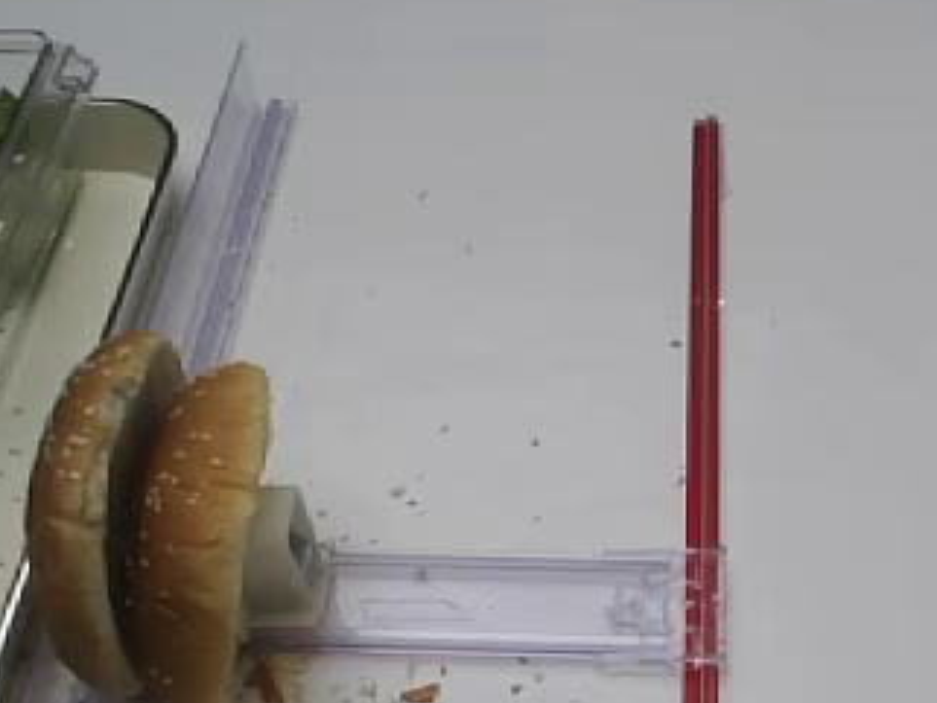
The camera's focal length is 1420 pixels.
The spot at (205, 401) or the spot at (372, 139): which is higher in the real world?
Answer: It's the spot at (205, 401).
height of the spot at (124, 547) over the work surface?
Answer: Its height is 6.8 cm.
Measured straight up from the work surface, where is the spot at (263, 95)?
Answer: Its height is 0.0 cm.
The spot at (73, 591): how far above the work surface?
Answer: Its height is 6.8 cm.
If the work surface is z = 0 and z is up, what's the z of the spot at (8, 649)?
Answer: It's 2.0 cm up.
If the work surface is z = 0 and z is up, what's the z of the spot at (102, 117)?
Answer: Its height is 2.1 cm.
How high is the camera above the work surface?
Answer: It's 33.7 cm up.
